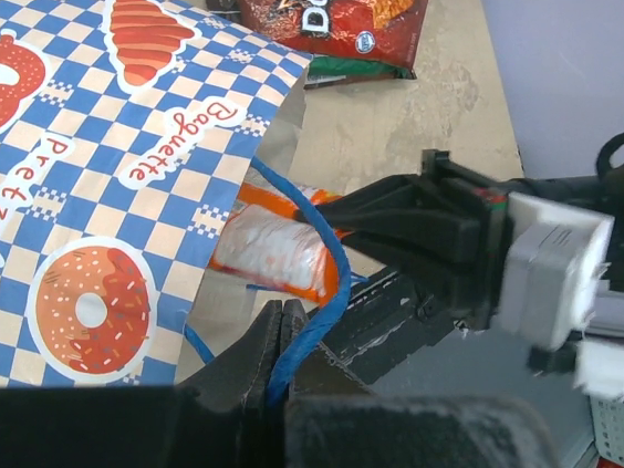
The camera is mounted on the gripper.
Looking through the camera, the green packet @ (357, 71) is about 52.5 centimeters away.
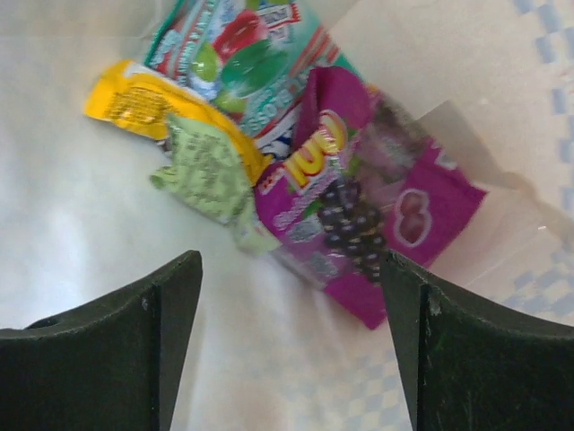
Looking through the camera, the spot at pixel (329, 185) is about 22.8 centimeters away.
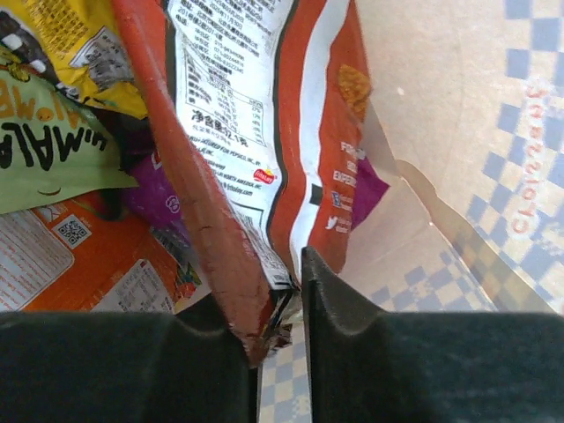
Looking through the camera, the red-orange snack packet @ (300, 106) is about 15.3 centimeters away.
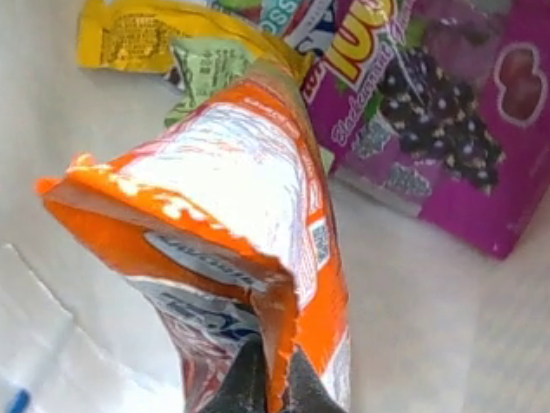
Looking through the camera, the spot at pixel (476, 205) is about 34.6 centimeters away.
